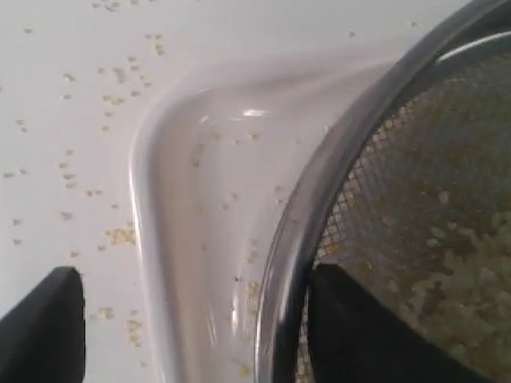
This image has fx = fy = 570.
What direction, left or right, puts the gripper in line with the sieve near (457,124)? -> right
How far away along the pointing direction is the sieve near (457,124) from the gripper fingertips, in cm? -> 6.3
